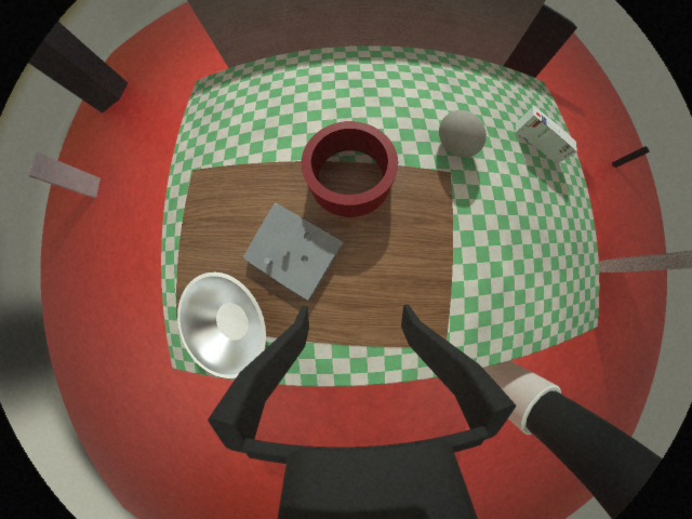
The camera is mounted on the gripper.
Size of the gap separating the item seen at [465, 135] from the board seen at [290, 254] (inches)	6.6 inches
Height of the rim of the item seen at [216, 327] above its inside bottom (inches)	1.4 inches
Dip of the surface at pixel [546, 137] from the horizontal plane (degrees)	90°
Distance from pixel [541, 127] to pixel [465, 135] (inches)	6.4 inches
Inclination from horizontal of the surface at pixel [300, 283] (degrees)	0°
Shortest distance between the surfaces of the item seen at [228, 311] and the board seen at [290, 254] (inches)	1.0 inches
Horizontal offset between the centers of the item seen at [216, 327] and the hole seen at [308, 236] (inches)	5.5 inches
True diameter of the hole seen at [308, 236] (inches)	0.4 inches
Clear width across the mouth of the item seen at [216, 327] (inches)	4.4 inches
